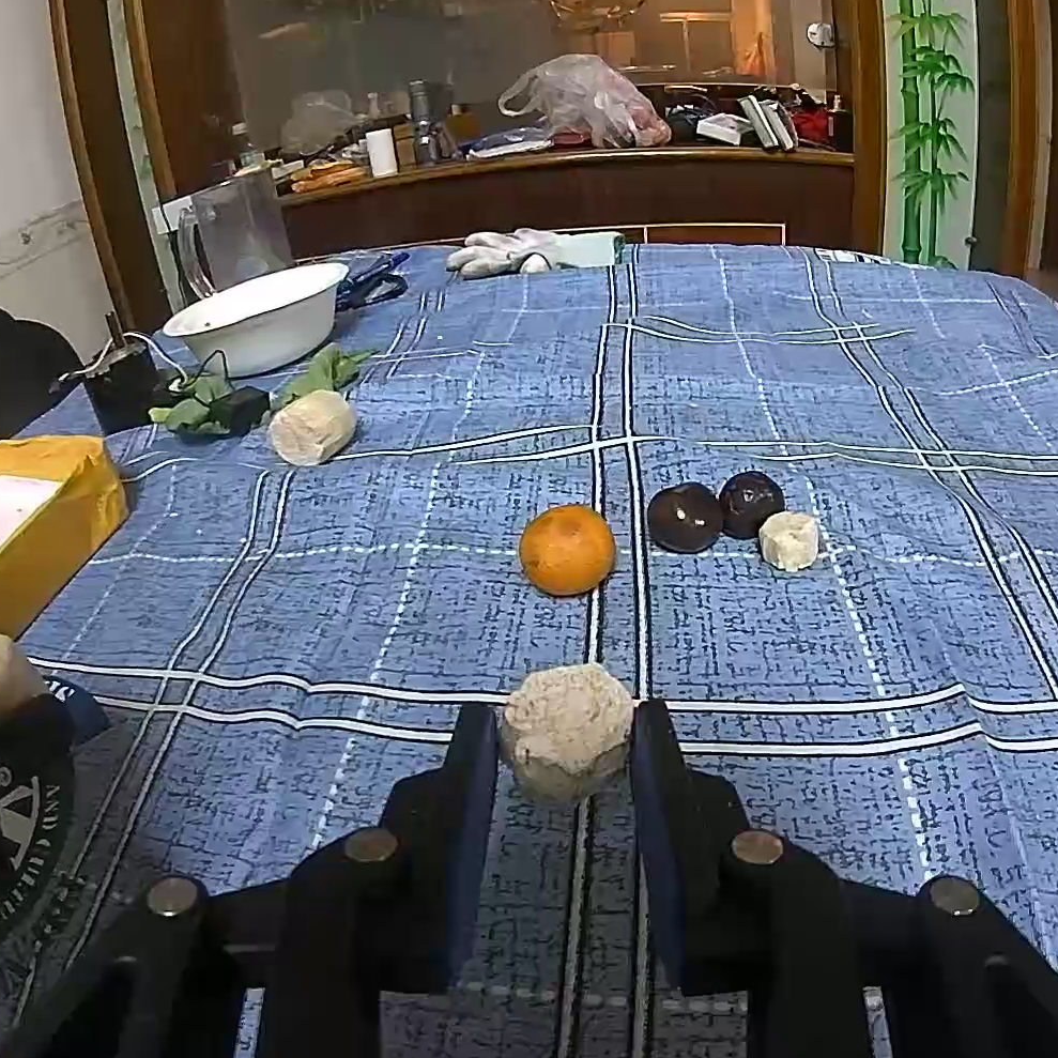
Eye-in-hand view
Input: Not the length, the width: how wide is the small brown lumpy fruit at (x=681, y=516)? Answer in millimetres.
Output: approx. 27 millimetres
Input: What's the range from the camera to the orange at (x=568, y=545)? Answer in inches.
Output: approx. 8.4 inches
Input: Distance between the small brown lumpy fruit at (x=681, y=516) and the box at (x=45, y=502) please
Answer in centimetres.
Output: approx. 28.9 centimetres
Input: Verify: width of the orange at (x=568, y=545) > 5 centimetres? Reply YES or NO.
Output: NO
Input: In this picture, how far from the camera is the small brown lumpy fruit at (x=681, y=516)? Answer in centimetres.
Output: approx. 23.0 centimetres
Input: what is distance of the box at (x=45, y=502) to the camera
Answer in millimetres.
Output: approx. 244 millimetres
